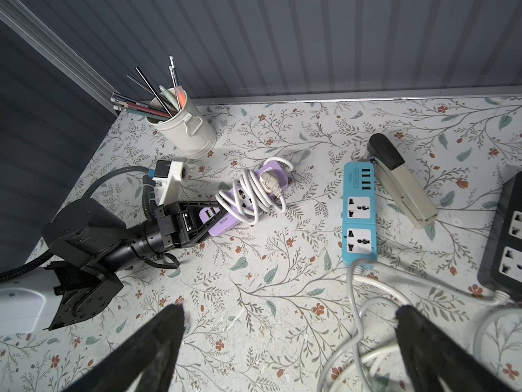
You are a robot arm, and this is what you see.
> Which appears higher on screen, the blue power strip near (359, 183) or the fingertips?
The blue power strip near (359, 183)
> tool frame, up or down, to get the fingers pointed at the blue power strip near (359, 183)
Down
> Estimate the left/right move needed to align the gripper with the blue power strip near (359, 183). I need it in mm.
107 mm right
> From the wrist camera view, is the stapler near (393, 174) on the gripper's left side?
No
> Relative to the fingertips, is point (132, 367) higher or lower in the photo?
Lower
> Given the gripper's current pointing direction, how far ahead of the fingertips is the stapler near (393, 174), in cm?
24.7 cm
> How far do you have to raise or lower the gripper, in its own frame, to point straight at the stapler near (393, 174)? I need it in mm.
38 mm down
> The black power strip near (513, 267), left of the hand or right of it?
Right
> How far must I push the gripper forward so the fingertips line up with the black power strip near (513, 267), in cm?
13.9 cm
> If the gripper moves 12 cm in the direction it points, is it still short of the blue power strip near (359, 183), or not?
Yes
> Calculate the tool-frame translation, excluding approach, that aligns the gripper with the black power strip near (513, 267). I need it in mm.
267 mm right; 106 mm down
